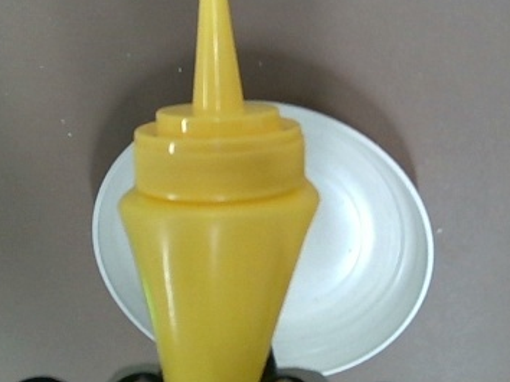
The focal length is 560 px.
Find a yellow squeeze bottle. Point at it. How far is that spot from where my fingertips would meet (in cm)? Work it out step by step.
Where the fingertips would meet: at (233, 346), depth ≈ 16.4 cm
Yellow squeeze bottle: at (216, 212), depth ≈ 10.6 cm
Ahead = object depth - fingertip depth = 10.6 - 16.4 = -5.8 cm
Right of the fingertips ≈ 0.1 cm
Down from the fingertips ≈ -4.7 cm
Total distance = √(ahead² + right² + down²) = √((-5.8)² + 0.1² + (-4.7)²) = 7.5 cm
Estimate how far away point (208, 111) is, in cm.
11.4
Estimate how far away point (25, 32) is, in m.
0.30
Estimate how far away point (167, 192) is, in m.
0.11
